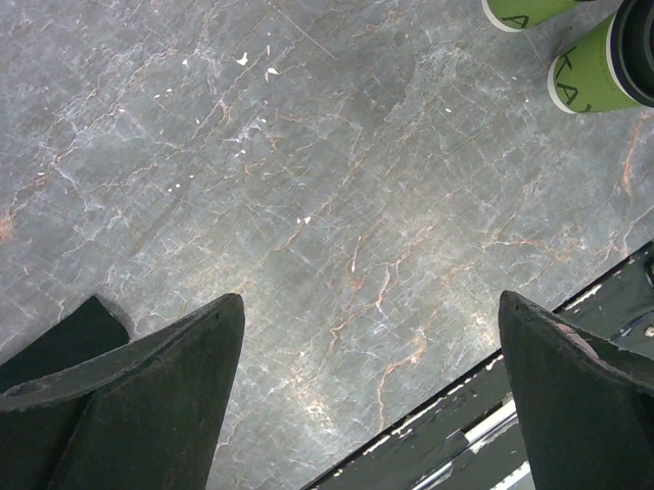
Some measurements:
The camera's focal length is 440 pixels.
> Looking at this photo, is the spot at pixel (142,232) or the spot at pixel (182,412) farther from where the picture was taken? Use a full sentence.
Comparing the spot at pixel (142,232) with the spot at pixel (182,412), the object at greater depth is the spot at pixel (142,232).
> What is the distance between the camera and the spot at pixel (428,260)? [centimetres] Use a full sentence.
The distance between the lens and the spot at pixel (428,260) is 41 cm.
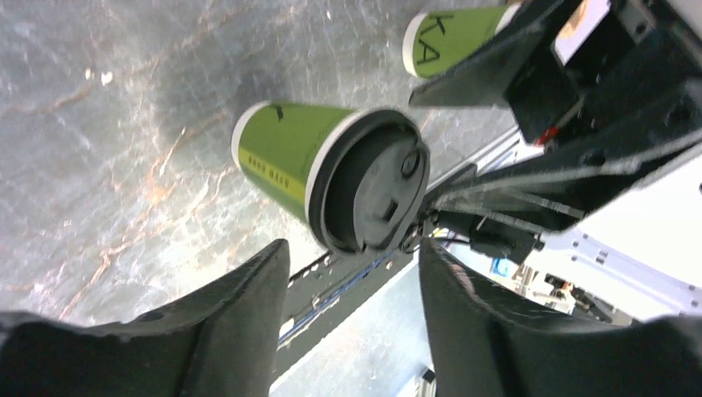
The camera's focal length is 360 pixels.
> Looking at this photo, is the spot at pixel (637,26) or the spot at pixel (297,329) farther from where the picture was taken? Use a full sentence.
Comparing the spot at pixel (637,26) with the spot at pixel (297,329), the object at greater depth is the spot at pixel (297,329).
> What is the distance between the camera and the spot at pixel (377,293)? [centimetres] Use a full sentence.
The distance between the lens and the spot at pixel (377,293) is 49 cm.
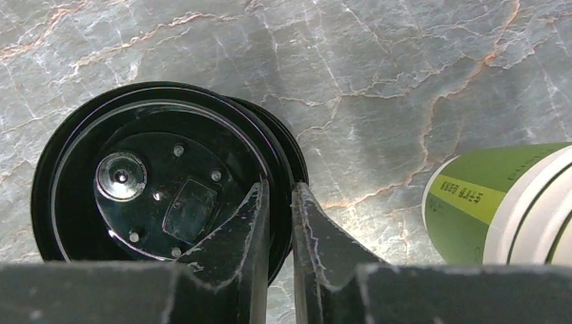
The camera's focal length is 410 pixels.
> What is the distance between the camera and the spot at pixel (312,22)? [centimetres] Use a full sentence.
The distance between the lens and the spot at pixel (312,22) is 22 cm.
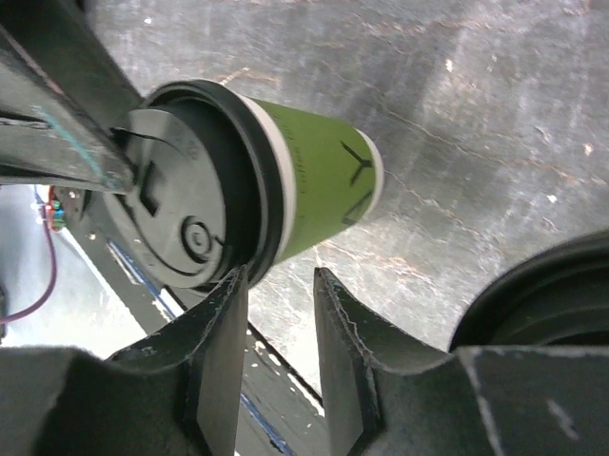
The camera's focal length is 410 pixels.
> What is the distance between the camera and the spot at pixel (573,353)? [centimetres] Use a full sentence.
The distance between the lens and the spot at pixel (573,353) is 3 cm.
